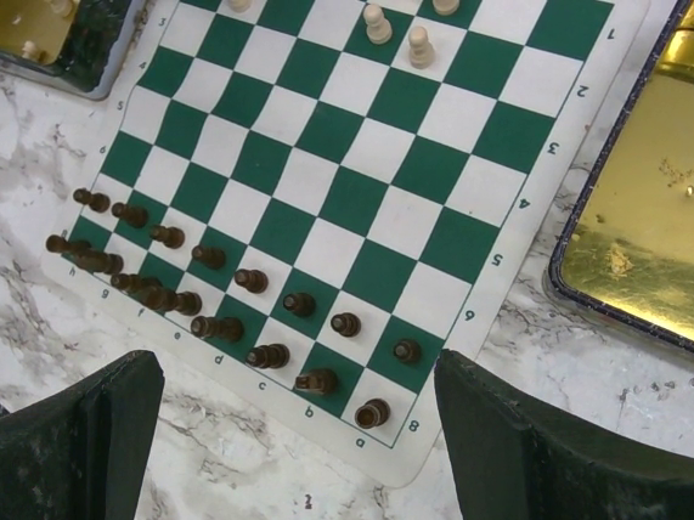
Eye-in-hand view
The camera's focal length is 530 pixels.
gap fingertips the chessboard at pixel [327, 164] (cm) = 23.2
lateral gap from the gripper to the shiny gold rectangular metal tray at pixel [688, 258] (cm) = right 20.6
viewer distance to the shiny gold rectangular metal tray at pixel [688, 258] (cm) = 27.9
